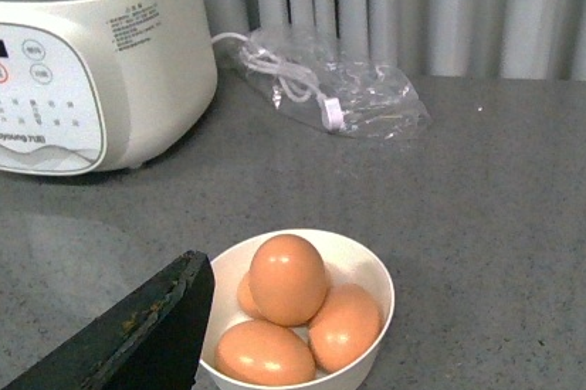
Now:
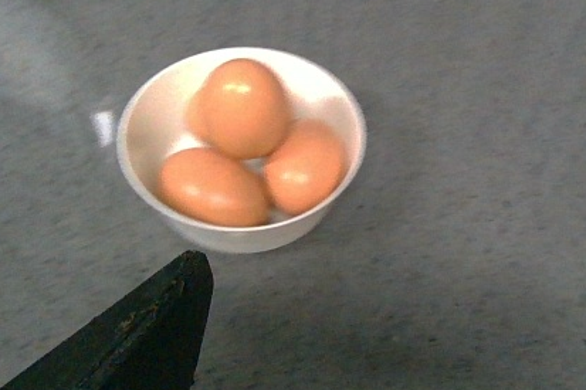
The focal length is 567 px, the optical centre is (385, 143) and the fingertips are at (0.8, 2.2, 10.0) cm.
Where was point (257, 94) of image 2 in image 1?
[296, 263]
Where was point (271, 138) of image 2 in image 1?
[312, 304]
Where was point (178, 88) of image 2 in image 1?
[229, 271]
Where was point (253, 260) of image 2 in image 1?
out of view
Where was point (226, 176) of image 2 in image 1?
[275, 343]
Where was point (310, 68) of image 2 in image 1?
[342, 239]
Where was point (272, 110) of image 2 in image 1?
[311, 277]
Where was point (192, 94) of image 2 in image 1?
[241, 274]
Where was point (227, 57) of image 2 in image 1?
[269, 236]
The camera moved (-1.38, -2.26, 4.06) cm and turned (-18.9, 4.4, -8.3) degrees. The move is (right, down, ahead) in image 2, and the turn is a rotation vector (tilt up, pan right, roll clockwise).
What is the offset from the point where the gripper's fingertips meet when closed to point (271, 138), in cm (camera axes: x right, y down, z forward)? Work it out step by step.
Match in image 1: (312, 304)
Lens distortion: small
Corrected for the turn = (312, 304) rotated by (18.9, -4.4, 8.3) degrees = (262, 99)
Disparity in y = 99 - 138 = -39 px
Pixels from centre = 99 - 143 = -44 px
Depth = (focal length * move down - pixels from centre * move ahead) / disparity = (567 * (-2.26) - (-44) * 4.06) / (-39) = (-1281.42 - (-178.64)) / (-39) = -1102.78 / (-39) = 28.3 cm
Right of the camera = (x - centre x) * depth / focal length = (271 - 385) * 28.3 / 567 = -5.7 cm
Down from the camera = (y - centre y) * depth / focal length = (138 - 143) * 28.3 / 567 = -0.2 cm
From the fingertips = (right, down, depth) - fingertips = (-5.7, -0.2, 28.3) - (0.8, 2.2, 10.0) = (-6.5, -2.4, 18.3) cm
If I closed now, would that point be between the fingertips? no
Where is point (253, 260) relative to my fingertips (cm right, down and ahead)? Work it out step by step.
Match in image 1: out of view, so can't triangulate
Depth ≈ 29.1 cm
Right of the camera = (x - centre x) * depth / focal length = (253 - 385) * 29.1 / 567 = -6.8 cm
Down from the camera = (y - centre y) * depth / focal length = (260 - 143) * 29.1 / 567 = 6.0 cm
From the fingertips = (right, down, depth) - fingertips = (-6.8, 6.0, 29.1) - (0.8, 2.2, 10.0) = (-7.6, 3.8, 19.1) cm
If I closed now, would that point be between the fingertips? no
